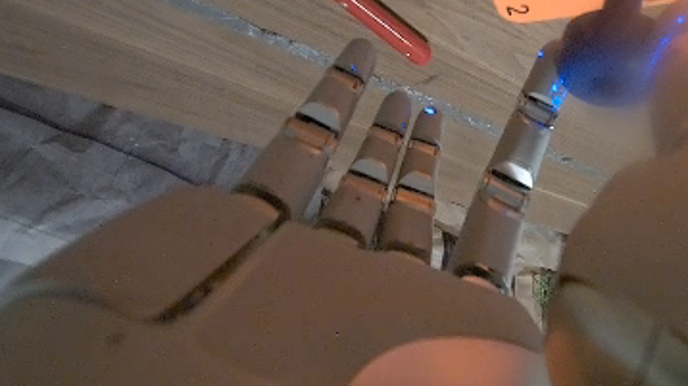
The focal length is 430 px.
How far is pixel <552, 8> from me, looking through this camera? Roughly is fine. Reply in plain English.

Pixel <552, 8> has a depth from the camera of 19 cm.

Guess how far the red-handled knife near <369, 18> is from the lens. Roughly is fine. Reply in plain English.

The camera sees the red-handled knife near <369, 18> at a depth of 23 cm.

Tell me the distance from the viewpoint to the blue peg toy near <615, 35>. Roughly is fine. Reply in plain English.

In camera coordinates, the blue peg toy near <615, 35> has a depth of 10 cm.

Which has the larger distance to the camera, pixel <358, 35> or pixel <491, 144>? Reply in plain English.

From the camera's viewpoint, the farther of pixel <358, 35> and pixel <491, 144> is pixel <491, 144>.

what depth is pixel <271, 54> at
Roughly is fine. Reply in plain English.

Pixel <271, 54> appears at a camera distance of 32 cm.

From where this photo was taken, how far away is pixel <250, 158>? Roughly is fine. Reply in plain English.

The z-distance from the camera to pixel <250, 158> is 55 cm.

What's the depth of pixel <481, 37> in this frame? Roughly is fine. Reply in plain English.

The distance between the camera and pixel <481, 37> comes out to 24 cm.

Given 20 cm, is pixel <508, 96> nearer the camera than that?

No

